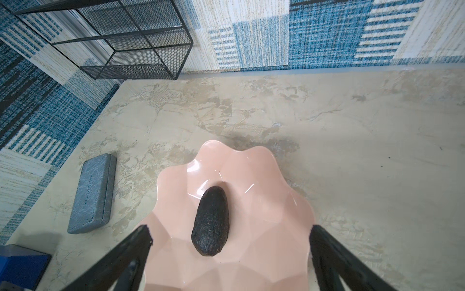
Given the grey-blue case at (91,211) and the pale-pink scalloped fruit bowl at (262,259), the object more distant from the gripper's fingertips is the grey-blue case.
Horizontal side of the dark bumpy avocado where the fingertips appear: right
